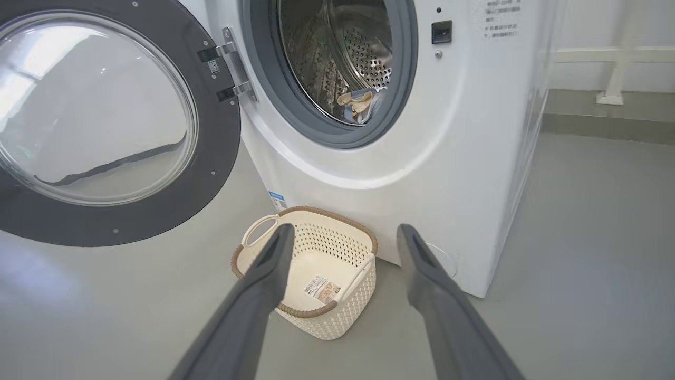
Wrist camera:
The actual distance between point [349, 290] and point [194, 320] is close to 41 cm.
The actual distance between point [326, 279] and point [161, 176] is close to 39 cm.
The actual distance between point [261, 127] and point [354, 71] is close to 31 cm.
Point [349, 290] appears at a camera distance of 39 cm.
